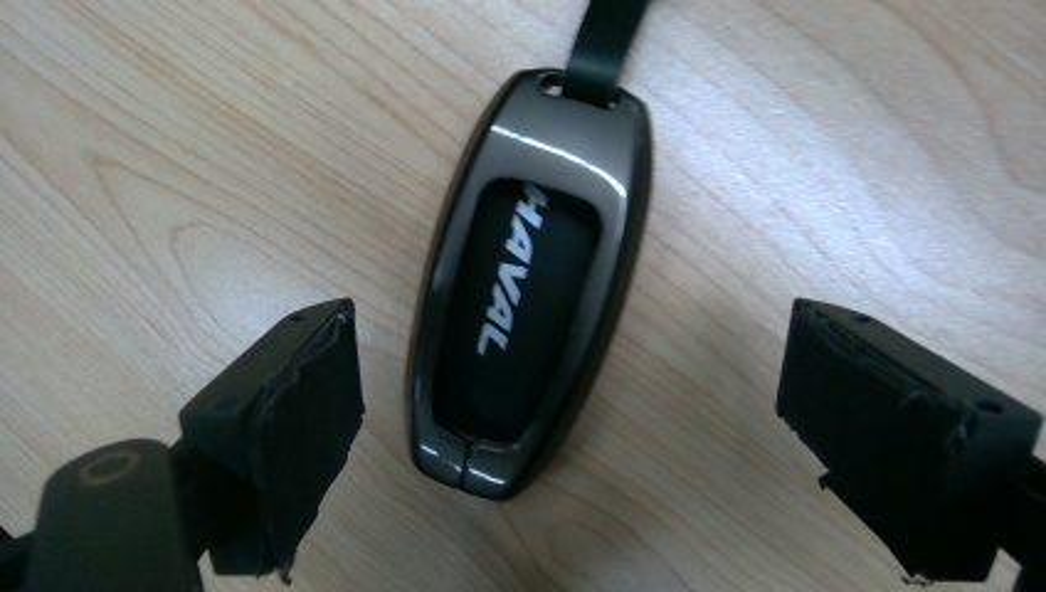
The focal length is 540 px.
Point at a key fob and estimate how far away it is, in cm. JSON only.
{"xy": [536, 242], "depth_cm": 11.4}
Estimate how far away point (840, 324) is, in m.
0.079
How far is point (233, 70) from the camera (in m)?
0.132
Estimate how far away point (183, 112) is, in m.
0.134
